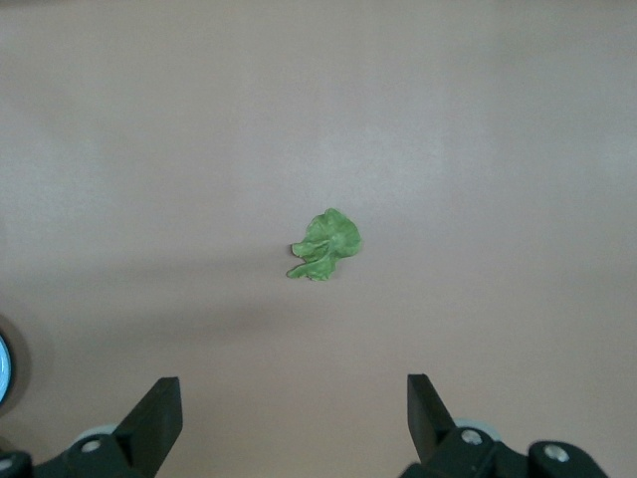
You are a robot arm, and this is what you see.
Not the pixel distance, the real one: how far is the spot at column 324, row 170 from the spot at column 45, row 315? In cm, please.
49.4 cm
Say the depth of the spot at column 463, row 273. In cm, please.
63.0 cm
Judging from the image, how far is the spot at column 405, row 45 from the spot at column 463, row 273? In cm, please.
37.3 cm
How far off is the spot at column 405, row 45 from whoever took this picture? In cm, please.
59.5 cm
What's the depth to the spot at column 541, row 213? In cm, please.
62.8 cm
